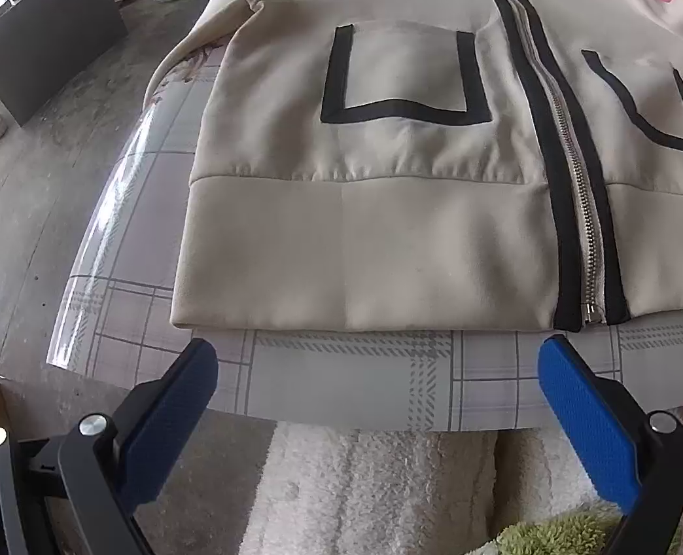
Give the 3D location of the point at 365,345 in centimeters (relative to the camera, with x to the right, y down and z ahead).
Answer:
(1.2, 3.4, 20.0)

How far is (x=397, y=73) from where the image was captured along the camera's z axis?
0.267 meters

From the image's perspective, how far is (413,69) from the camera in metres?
0.267

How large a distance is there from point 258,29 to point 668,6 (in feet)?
1.741

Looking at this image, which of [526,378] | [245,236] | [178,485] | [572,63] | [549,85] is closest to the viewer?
[526,378]

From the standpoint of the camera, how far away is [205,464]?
24.42 inches

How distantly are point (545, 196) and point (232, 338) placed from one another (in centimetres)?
19.3

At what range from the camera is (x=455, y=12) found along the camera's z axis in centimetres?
31.0

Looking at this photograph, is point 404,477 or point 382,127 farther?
point 382,127

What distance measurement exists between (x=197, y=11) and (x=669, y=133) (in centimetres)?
153.8

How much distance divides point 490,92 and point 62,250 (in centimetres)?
98.0

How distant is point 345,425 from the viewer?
0.619 feet

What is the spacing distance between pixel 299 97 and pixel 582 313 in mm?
232

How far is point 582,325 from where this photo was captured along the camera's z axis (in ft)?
0.619

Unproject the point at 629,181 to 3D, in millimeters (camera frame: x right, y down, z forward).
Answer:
(187, -58, 208)

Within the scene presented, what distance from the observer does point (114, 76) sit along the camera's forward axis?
1.075 m

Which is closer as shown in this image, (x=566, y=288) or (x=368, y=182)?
(x=566, y=288)

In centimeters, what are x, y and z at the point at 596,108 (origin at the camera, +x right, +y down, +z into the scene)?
(18.6, -12.0, 23.2)

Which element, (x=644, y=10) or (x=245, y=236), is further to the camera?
(x=644, y=10)

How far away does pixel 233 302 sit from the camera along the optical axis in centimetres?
20.1

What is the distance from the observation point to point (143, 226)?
23.7cm

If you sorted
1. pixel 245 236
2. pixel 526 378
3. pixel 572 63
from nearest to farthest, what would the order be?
pixel 526 378 → pixel 245 236 → pixel 572 63

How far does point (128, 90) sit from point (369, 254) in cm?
120.6
